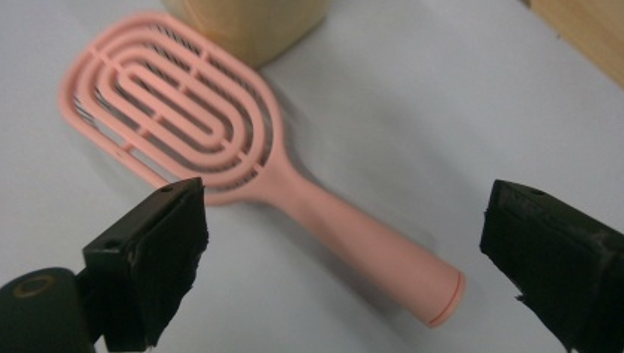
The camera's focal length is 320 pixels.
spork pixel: Not visible.
